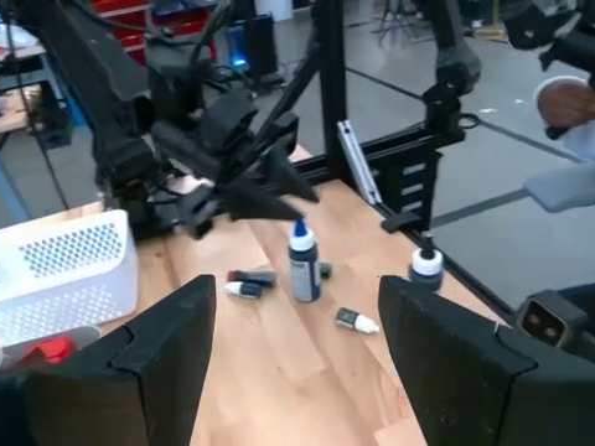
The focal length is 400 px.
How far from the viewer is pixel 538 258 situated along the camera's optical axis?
173.5 cm

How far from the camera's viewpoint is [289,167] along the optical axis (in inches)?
17.23

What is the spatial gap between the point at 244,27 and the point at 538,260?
3076 mm

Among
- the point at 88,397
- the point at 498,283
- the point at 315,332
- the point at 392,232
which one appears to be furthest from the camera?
the point at 498,283

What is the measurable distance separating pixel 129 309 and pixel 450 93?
2.179 feet

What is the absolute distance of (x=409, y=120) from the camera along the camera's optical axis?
306.8 cm

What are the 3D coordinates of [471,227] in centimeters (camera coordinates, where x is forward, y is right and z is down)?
(194.7, 81.0, 2.1)

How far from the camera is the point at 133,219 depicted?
631mm

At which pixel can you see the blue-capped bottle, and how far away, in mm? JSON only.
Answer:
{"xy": [300, 259], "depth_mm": 465}

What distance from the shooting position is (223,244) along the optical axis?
61.9 cm

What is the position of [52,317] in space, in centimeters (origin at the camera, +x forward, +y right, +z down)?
(46.6, -30.1, 11.7)

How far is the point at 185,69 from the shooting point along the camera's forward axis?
1.291ft

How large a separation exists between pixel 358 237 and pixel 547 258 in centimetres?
146.8

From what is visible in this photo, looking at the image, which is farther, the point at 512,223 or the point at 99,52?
the point at 512,223

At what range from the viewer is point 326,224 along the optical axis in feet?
2.099

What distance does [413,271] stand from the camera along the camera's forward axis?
41.9 centimetres

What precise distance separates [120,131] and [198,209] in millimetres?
275

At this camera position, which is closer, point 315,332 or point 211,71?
point 211,71
